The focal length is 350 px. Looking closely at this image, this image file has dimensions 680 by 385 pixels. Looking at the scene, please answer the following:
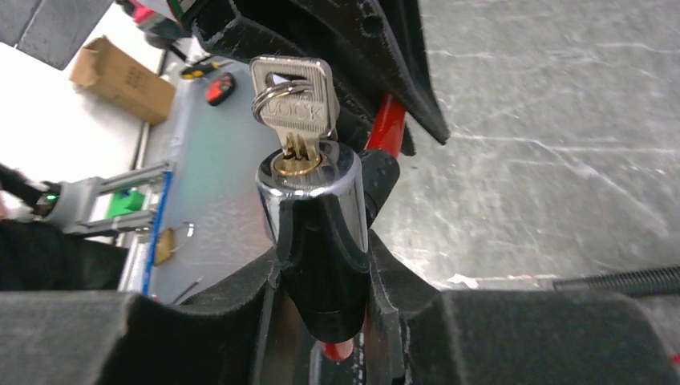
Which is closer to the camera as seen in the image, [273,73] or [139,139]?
[273,73]

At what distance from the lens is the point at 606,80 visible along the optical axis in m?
0.41

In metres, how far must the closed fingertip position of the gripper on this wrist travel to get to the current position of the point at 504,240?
0.31

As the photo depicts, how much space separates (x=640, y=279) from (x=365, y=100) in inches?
12.53

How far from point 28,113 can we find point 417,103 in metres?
2.75

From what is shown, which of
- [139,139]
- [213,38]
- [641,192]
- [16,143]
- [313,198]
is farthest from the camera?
[139,139]

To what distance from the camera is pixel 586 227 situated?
0.36m

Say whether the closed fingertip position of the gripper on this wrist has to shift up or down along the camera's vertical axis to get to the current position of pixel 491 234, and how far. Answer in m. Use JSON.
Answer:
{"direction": "down", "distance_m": 0.032}

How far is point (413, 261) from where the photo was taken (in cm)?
44.1

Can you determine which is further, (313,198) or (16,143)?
(16,143)

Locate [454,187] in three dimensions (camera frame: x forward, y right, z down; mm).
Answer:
(451, 140, -5)

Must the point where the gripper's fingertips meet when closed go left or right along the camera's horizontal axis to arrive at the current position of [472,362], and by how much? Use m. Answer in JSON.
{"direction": "right", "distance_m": 0.017}

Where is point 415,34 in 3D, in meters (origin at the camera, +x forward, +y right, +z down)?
(0.168, 0.034, -0.076)

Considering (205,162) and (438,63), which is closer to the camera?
(438,63)

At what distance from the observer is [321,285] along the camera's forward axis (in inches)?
3.87

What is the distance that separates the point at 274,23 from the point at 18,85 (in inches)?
110.02

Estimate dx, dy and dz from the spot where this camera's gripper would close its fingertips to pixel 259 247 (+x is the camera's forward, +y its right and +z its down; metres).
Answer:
(0.425, -0.138, 0.075)

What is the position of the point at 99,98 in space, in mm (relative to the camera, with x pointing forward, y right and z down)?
(2433, -1747, -654)

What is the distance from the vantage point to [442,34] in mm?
557

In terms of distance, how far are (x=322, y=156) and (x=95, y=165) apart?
9.140 ft

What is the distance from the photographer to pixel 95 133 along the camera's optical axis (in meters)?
2.36

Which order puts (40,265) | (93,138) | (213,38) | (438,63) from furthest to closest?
(93,138) → (40,265) → (438,63) → (213,38)

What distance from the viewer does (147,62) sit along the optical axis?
276.1cm

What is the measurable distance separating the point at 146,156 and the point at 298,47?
286.7cm

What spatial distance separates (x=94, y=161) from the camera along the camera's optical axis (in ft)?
7.60

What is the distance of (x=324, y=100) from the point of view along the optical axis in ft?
0.27

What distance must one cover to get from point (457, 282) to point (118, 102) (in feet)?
9.17
